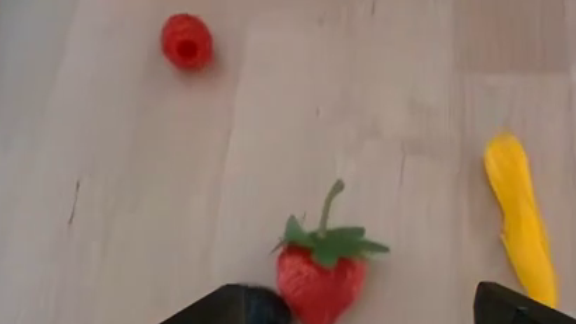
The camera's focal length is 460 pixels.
[request] With fingertips that can travel 66 millimetres in a straight line, would the gripper fail to reach the strawberry at (320,271)? Answer yes or no.
[reply] no
[request] Is the dark berry to the left of the robot's fingers? Answer yes or no.
[reply] yes
[request] To reach the dark berry, does the gripper need to move down or up in the image?
[reply] down
[request] If we drive the gripper forward 20 millimetres, do the fingertips go past the point where they'd be even with the dark berry? Answer yes or no.
[reply] no
